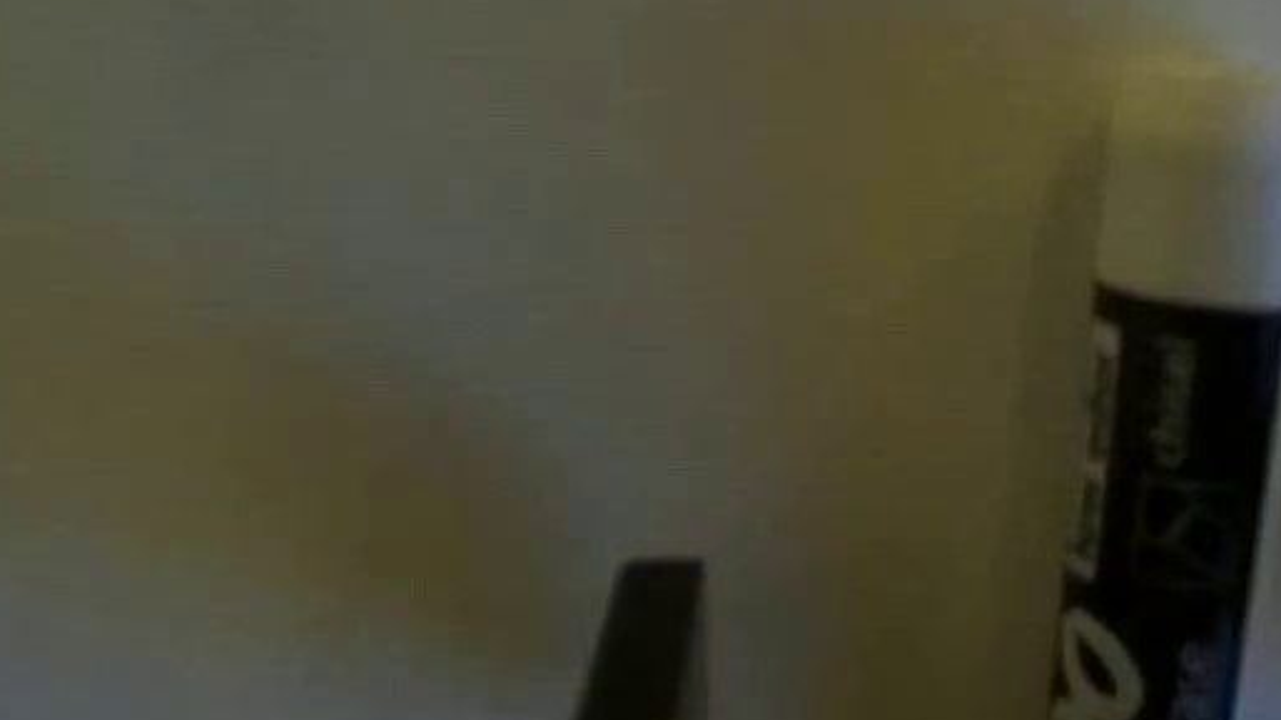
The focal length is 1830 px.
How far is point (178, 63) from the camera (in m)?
0.156
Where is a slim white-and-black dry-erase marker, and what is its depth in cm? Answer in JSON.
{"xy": [1217, 180], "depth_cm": 14.8}
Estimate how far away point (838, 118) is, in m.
0.160
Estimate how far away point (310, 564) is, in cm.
16.7
